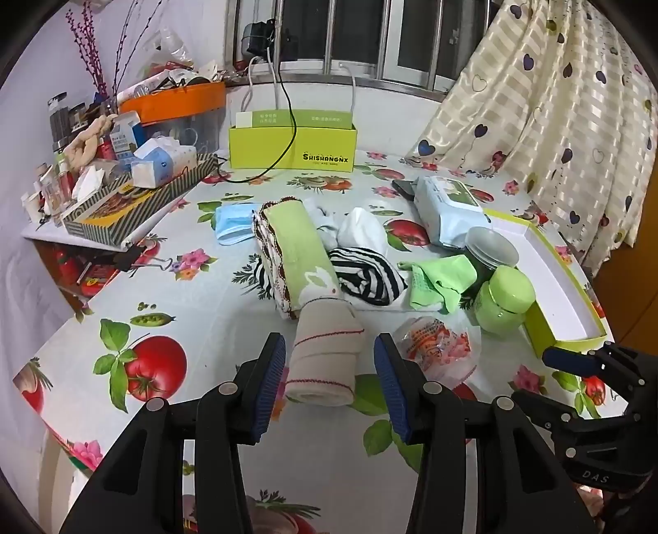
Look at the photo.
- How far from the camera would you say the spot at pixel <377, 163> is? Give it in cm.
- 59.0 centimeters
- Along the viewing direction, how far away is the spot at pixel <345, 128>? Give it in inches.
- 17.6 inches
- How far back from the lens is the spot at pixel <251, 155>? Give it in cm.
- 47.9 centimeters
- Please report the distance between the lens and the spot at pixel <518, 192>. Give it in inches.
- 18.9 inches
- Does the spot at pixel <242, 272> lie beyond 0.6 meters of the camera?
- No
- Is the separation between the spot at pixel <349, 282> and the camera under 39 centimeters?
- Yes
